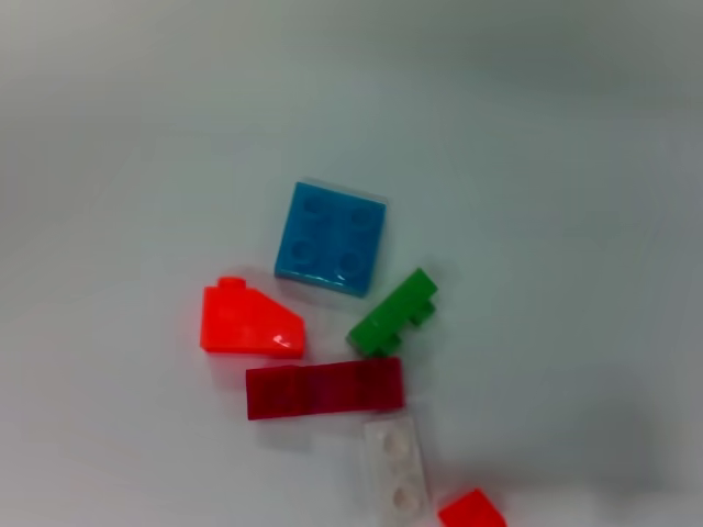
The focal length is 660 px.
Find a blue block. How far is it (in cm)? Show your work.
Location: (332, 237)
Edge pixels: (319, 287), (344, 189)
Size in the image = √((344 - 319)² + (287 - 189)²) = 101 px
True size ≈ 3.4 cm
Distance from the camera = focal length × true size / size in the image = 660 × 3.4 / 101 = 22.2 cm
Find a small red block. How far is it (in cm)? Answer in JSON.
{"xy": [471, 509], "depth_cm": 20.4}
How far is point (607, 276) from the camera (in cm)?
23.2
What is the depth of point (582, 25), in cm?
25.3
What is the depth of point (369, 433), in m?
0.21
